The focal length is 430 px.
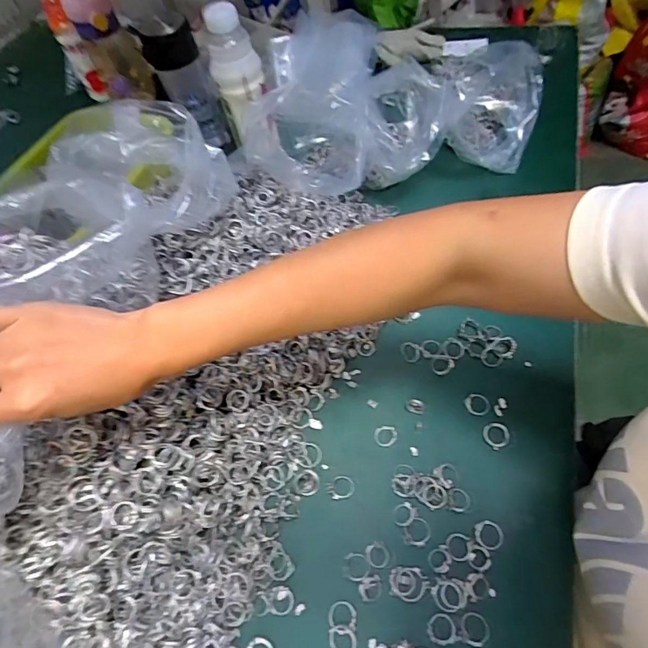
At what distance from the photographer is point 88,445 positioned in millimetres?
335

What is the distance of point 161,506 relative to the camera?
351mm

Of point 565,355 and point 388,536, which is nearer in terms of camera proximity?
point 388,536

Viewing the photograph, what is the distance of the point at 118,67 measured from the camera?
2.432ft

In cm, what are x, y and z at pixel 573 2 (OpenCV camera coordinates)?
(77.2, -99.4, 132.6)

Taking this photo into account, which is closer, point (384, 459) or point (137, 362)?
point (137, 362)

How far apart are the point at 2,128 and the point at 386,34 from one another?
72.1 cm

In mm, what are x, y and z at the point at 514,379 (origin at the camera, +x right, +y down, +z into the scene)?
(192, 56, 428)

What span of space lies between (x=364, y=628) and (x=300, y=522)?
0.094 meters

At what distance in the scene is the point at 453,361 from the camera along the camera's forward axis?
1.454 feet

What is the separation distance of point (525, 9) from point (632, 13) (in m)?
0.353

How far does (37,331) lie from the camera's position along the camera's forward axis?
0.833 feet

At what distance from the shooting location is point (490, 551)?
1.147 feet

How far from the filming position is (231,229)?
47.0 cm

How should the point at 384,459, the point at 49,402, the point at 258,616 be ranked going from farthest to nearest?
the point at 384,459
the point at 258,616
the point at 49,402

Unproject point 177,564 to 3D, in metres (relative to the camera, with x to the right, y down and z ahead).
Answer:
(-0.122, 0.202, 0.359)

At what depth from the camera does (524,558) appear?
0.348 meters

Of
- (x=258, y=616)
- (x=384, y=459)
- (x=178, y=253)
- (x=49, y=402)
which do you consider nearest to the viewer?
(x=49, y=402)

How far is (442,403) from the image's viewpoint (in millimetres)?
424

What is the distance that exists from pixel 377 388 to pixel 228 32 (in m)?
0.478

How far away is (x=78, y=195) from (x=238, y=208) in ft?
0.555

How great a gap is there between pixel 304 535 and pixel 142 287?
26.0 cm

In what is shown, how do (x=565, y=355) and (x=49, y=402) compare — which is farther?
(x=565, y=355)
